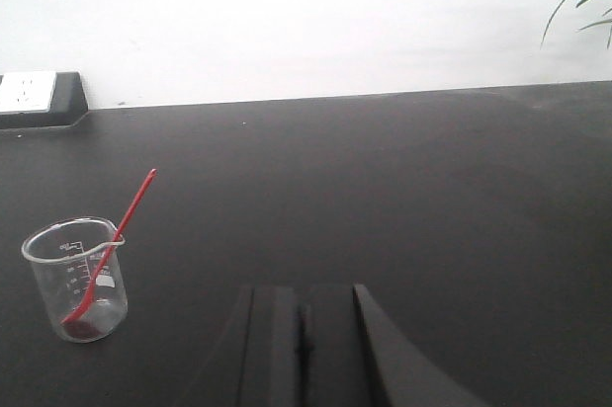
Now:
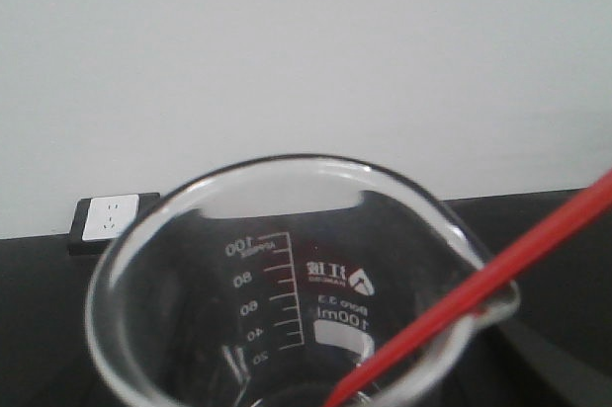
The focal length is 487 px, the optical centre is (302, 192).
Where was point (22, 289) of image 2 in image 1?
out of view
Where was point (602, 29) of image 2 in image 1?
out of view
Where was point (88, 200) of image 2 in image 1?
[0, 76]
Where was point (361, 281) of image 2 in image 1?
out of view
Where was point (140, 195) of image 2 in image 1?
[58, 73]
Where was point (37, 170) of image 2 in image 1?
out of view
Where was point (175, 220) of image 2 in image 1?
moved
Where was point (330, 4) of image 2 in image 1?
out of view
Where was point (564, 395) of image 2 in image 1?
on the gripper
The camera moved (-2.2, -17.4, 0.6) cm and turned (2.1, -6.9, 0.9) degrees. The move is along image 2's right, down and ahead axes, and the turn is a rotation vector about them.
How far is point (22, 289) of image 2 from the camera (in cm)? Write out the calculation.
Same point in image 1: out of view, so can't triangulate
Estimated depth ≈ 74.0 cm
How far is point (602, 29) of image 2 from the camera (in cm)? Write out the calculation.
Same point in image 1: out of view, so can't triangulate
Estimated depth ≈ 77.7 cm
